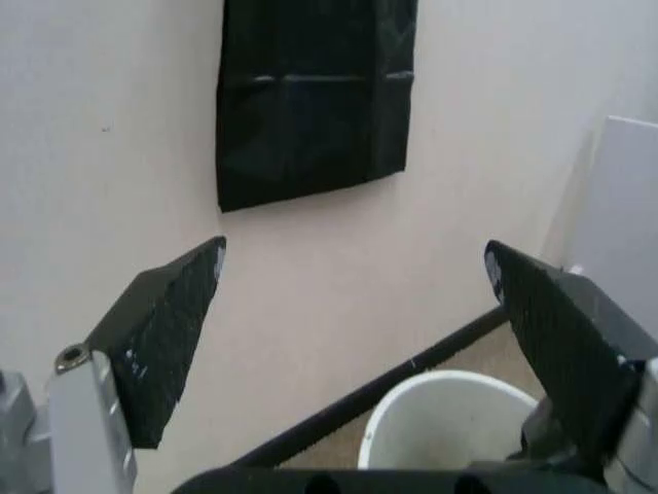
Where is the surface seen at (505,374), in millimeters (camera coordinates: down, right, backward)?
(233, 441, -821)

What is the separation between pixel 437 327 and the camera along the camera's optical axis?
2.637 feet

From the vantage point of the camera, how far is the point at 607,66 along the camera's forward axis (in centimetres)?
83.1

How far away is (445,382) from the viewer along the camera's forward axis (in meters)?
0.441

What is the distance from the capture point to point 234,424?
57.0 cm

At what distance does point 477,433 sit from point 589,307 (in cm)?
42.8

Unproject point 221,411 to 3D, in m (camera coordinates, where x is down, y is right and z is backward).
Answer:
(0.200, -0.173, -0.546)

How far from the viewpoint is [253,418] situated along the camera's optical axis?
0.588 metres

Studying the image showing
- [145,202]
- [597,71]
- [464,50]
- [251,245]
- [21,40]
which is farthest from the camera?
[597,71]

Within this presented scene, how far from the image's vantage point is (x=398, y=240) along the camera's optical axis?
641 mm

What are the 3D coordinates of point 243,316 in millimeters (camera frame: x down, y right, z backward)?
(78, -129, -513)

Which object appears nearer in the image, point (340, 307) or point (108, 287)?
point (108, 287)

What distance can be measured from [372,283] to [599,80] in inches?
28.83

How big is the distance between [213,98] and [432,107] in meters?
0.373

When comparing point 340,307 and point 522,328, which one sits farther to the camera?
point 340,307

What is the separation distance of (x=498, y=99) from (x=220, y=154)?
55.8cm

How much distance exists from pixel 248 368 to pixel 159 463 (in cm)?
16.8

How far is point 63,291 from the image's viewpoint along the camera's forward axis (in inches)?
14.75

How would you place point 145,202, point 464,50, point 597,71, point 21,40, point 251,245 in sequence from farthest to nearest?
point 597,71 > point 464,50 > point 251,245 > point 145,202 > point 21,40

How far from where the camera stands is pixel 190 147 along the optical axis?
401 mm

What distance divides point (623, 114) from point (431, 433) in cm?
99.6

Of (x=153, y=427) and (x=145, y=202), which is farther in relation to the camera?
(x=145, y=202)

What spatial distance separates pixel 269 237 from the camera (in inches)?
19.51
